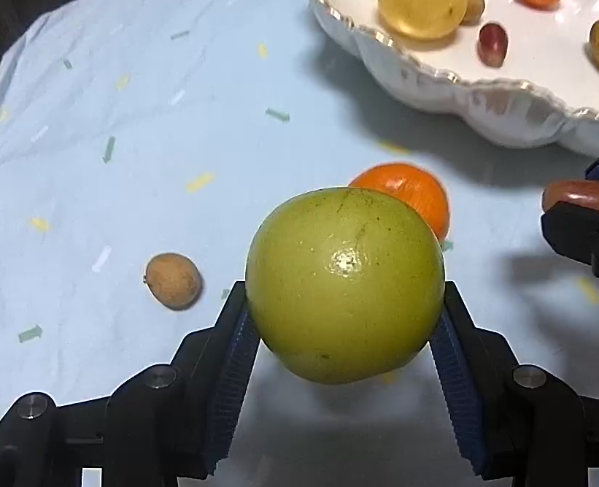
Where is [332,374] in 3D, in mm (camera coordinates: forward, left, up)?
(95, -7, -29)

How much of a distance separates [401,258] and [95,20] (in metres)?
0.353

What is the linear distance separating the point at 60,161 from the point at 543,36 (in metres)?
0.325

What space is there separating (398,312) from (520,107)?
109 mm

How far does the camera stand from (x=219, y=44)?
0.925 ft

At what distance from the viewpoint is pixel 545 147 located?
0.213 meters

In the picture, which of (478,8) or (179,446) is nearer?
(179,446)

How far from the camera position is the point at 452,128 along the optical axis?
226mm

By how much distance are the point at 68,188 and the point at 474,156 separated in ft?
0.720

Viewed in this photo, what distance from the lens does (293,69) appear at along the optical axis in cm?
26.2

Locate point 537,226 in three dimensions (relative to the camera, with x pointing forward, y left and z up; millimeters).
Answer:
(190, -111, 5)

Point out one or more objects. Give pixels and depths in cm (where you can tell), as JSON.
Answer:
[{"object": "orange", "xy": [407, 193]}, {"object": "small brown fruit", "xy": [174, 280], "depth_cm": 17.6}, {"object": "white bowl", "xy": [532, 113], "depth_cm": 14.9}, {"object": "tablecloth", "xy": [93, 62], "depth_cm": 28.4}, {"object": "green apple", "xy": [344, 283], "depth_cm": 8.8}]

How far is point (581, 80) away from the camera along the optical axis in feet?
0.742

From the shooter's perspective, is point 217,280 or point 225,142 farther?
point 225,142

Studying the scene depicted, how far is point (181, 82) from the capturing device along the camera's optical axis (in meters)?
0.263

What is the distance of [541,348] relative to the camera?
16.0cm

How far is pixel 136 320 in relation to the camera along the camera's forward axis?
0.184m

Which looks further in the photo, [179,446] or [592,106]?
[592,106]
